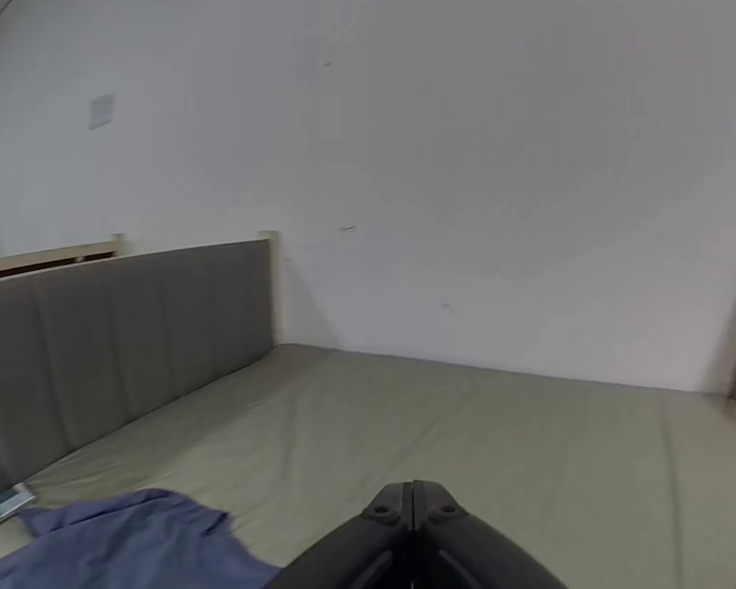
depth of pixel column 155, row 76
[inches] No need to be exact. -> 58
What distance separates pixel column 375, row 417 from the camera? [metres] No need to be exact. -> 0.84
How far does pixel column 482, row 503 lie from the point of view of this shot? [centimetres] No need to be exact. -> 55
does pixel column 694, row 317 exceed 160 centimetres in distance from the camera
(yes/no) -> no
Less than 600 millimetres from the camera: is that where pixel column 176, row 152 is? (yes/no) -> no
